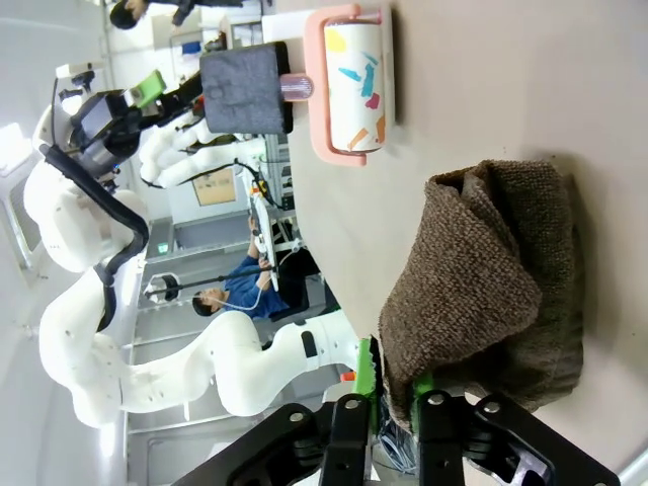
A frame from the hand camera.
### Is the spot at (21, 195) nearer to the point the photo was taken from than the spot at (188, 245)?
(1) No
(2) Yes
(2)

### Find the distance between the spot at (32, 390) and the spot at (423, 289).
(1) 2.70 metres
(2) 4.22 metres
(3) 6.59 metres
(1)

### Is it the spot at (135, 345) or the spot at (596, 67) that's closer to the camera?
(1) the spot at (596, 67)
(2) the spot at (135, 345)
(1)

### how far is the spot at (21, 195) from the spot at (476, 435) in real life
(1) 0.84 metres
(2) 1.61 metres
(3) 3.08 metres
(3)

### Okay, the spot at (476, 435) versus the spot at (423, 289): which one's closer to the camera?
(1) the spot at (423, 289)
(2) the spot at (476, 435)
(2)

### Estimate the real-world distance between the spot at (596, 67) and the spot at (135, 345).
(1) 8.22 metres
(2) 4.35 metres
(2)

